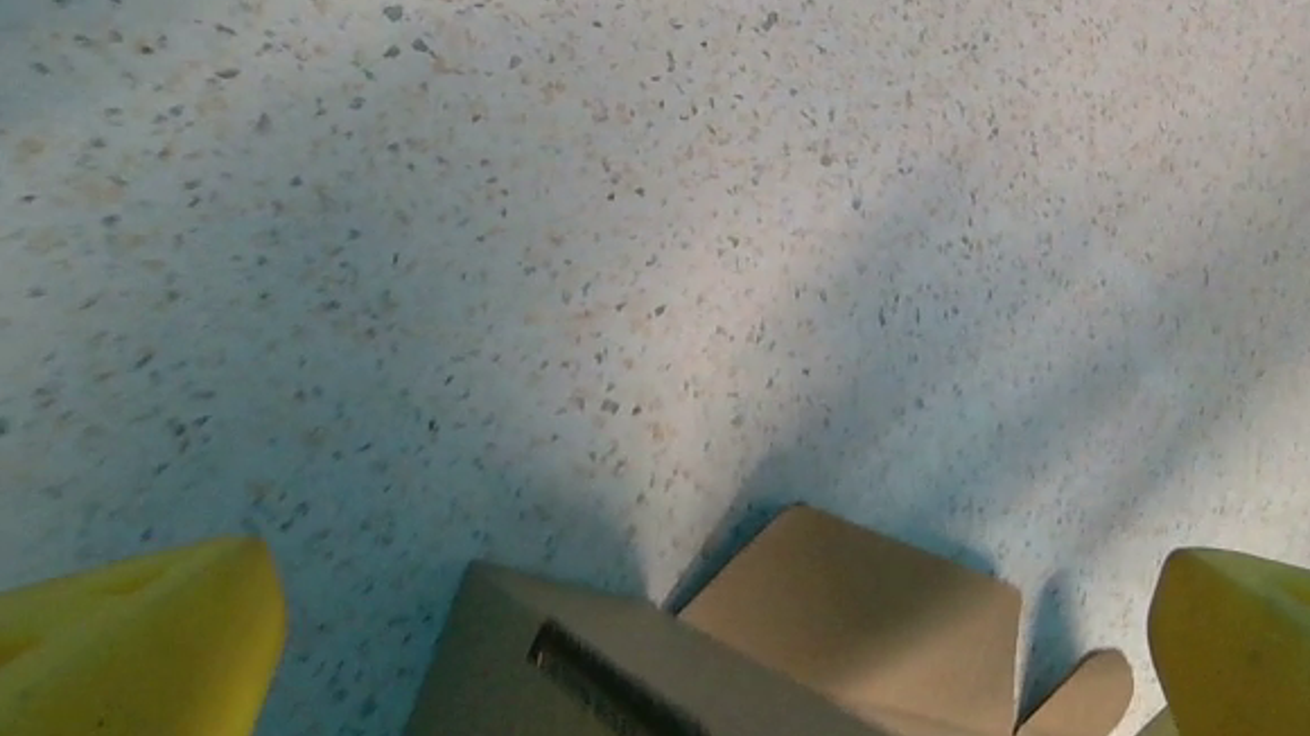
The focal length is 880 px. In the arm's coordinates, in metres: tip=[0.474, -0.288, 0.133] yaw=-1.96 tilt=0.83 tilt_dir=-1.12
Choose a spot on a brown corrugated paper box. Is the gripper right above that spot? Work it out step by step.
Brown corrugated paper box: at (877, 676)
Going straight down, the gripper lands at: (391, 473)
Offset right in the picture: about 0.146 m
Offset up in the picture: about -0.070 m
Picture right, in the arm's axes = (cos(yaw), sin(yaw)) = (cos(-1.96), sin(-1.96)) = (-0.379, -0.925)
Picture up, in the arm's axes = (-sin(yaw), cos(yaw)) = (0.925, -0.379)
Move = offset right * picture right + offset up * picture up = 0.146 * (-0.379, -0.925) + (-0.070) * (0.925, -0.379) = (-0.120, -0.109) m
Goal = tip + move = (0.474, -0.288) + (-0.120, -0.109) = (0.354, -0.397) m
Distance to move = sqrt((-0.120)^2 + (-0.109)^2) = 0.162 m
Lined up (within 0.02 m)? 0.162 >= 0.02, so no
